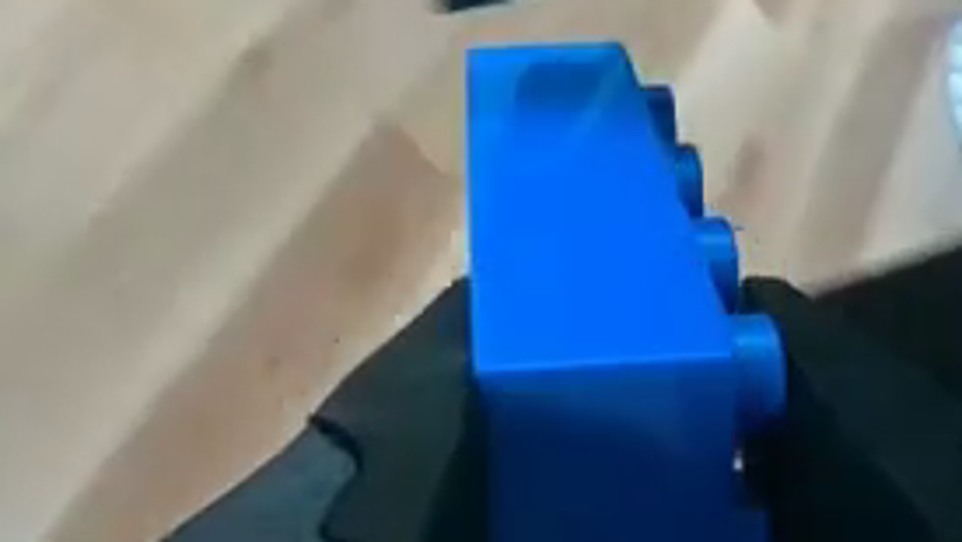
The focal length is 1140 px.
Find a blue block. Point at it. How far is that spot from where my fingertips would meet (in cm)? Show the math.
Where the fingertips would meet: at (620, 341), depth ~ 11.0 cm
Blue block: at (627, 375), depth ~ 8.3 cm
Forward = object depth - fingertip depth = 8.3 - 11.0 = -2.7 cm
Right of the fingertips ~ -0.2 cm
Down from the fingertips ~ -0.2 cm
Straight-line distance = sqrt(forward**2 + right**2 + down**2) = sqrt((-2.7)**2 + (-0.2)**2 + (-0.2)**2) = 2.7 cm
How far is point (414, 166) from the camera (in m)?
0.350
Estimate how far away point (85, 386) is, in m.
0.271
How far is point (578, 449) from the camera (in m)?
0.084
